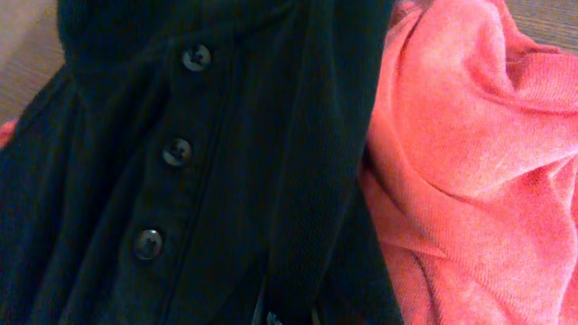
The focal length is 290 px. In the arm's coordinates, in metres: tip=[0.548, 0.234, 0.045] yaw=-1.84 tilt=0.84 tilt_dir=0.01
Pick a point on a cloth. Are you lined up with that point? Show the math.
Cloth: at (468, 174)
Where the gripper would land, going straight down: (286, 266)
Error right in the image ≈ 0.058 m
Error up in the image ≈ 0.027 m
Image right, in the arm's axes = (cos(yaw), sin(yaw)) = (cos(-1.84), sin(-1.84)) = (-0.266, -0.964)
Image up, in the arm's axes = (-sin(yaw), cos(yaw)) = (0.964, -0.266)
Move = error right × image right + error up × image up = 0.058 × (-0.266, -0.964) + 0.027 × (0.964, -0.266) = (0.011, -0.063) m
Target = tip + move = (0.548, 0.234) + (0.011, -0.063) = (0.559, 0.171) m
Distance to move = √(0.011² + (-0.063)²) = 0.064 m
Lined up (within 0.02 m)? 0.064 ≥ 0.02, so no
